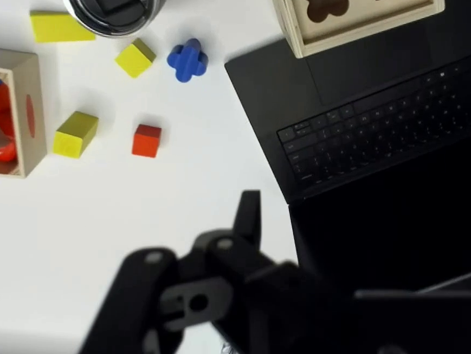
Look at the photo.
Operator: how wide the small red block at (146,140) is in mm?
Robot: I'd put it at 32mm.
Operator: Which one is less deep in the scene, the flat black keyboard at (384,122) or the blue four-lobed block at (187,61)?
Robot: It looks like the blue four-lobed block is nearer.
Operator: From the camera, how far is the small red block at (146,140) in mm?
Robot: The depth is 496mm.
